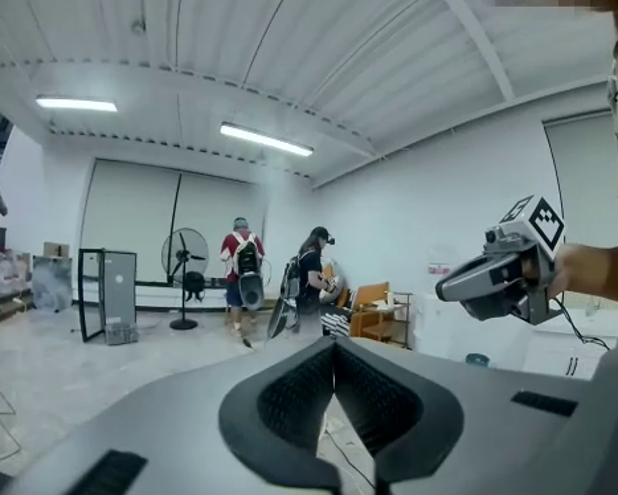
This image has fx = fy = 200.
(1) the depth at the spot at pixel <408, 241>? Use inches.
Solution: 90.0 inches
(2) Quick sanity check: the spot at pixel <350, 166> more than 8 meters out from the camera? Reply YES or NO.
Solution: NO
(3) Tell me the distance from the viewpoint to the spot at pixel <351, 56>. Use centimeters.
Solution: 127.4 centimeters
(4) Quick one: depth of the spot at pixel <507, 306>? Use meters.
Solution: 0.187 meters
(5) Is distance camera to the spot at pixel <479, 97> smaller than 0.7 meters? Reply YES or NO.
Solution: NO
